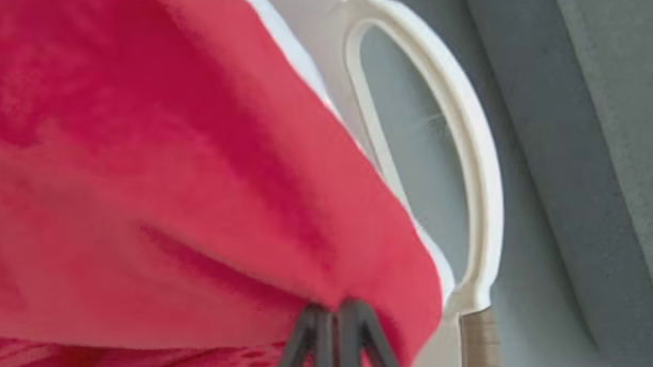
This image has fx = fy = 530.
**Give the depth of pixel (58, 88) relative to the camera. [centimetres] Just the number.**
13.3

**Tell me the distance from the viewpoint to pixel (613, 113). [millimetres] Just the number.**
330

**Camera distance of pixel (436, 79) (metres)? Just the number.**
0.174

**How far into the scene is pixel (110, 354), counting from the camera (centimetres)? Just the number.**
14.7

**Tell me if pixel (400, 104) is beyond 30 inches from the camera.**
No.

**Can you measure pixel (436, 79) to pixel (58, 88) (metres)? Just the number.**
0.109

